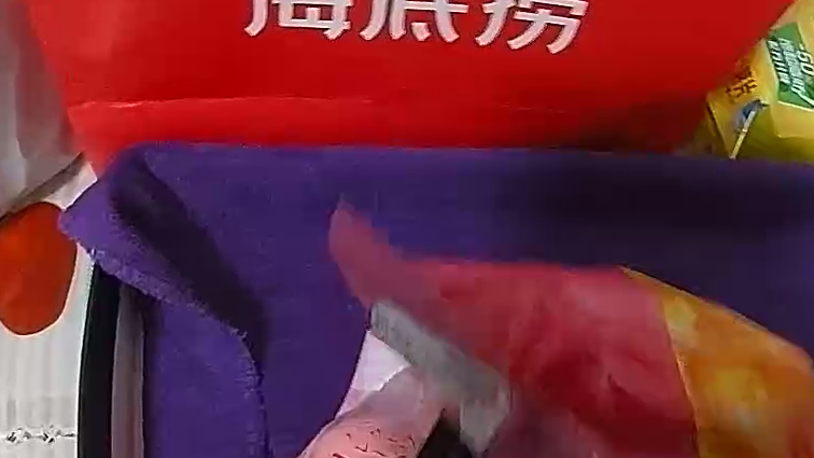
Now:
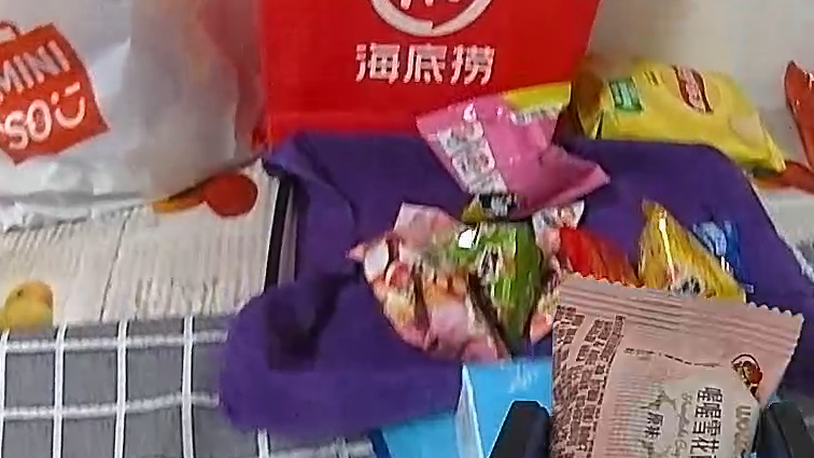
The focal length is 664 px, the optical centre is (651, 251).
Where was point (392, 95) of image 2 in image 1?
[338, 65]
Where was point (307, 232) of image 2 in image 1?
[161, 394]
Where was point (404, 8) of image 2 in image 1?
out of view
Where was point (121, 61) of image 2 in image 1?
out of view
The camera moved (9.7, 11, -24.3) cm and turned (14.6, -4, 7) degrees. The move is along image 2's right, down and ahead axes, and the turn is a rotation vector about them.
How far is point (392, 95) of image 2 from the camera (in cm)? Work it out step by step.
Same point in image 1: (338, 65)
Lens distortion: too large to triangulate
Estimated depth ≈ 42.2 cm
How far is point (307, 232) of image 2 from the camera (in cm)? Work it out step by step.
Same point in image 1: (161, 394)
Lens distortion: too large to triangulate
Estimated depth ≈ 38.2 cm
